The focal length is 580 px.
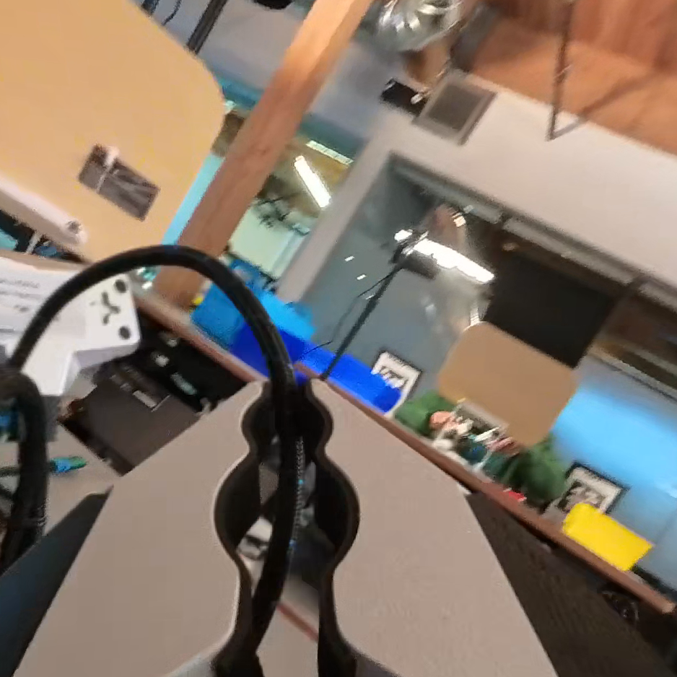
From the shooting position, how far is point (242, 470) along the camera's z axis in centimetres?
9.9

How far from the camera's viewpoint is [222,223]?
10.316ft

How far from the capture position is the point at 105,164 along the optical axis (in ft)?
1.89

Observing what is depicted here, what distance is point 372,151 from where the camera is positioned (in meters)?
4.45

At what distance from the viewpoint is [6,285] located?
23.9 centimetres

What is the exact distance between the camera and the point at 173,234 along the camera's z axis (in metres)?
4.62

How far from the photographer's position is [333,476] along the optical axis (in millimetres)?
99

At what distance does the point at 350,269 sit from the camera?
4.41 m

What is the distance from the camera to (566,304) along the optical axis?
5.175 ft
